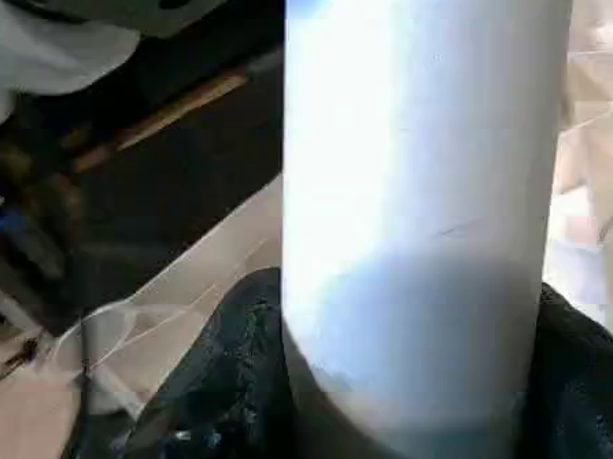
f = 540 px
I want to know how far the upright leg @ (424, 178) is from the camera. I need it in centimetres. Tell me briefly.
Relative to the camera, the upright leg @ (424, 178) sits at a depth of 7 centimetres.
I want to know how far the spot at (339, 162) is from the camera. I need it in centimetres. Tell me briefly.
Relative to the camera, the spot at (339, 162) sits at a depth of 7 centimetres.
I want to know how far the spot at (413, 244) is from the camera. I need it in centimetres. Tell me briefly.
Relative to the camera, the spot at (413, 244) sits at a depth of 7 centimetres.
I want to know how far the spot at (425, 366) is from the camera. I need it in centimetres. Tell me briefly.
Relative to the camera, the spot at (425, 366) sits at a depth of 7 centimetres.
I want to know how far the spot at (314, 217) is from the camera. I need it in centimetres. Tell me briefly.
Relative to the camera, the spot at (314, 217) sits at a depth of 8 centimetres.
I want to know how far the spot at (407, 6) is from the camera. I need it in centimetres. Tell me briefly.
Relative to the camera, the spot at (407, 6) sits at a depth of 7 centimetres.
From the camera, how far is the spot at (420, 204), in centimetres? Tell me briefly.
The distance between the lens and the spot at (420, 204) is 7 centimetres.
